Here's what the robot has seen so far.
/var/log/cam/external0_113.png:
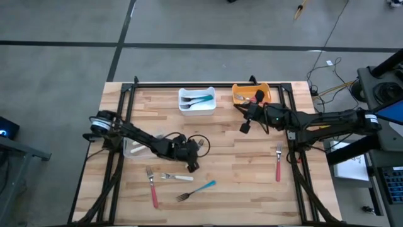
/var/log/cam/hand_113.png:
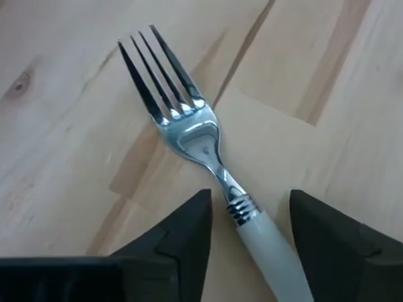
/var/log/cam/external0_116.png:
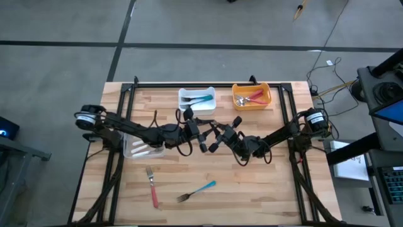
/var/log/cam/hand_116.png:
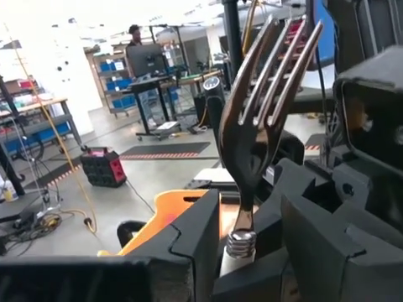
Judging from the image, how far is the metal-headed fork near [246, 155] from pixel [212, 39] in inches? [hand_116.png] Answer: 220.8
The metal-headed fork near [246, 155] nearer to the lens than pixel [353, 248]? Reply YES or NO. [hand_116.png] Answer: NO
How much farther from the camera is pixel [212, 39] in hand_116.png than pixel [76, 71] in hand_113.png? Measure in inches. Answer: 202.6
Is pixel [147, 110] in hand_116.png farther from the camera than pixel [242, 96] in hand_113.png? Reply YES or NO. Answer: YES
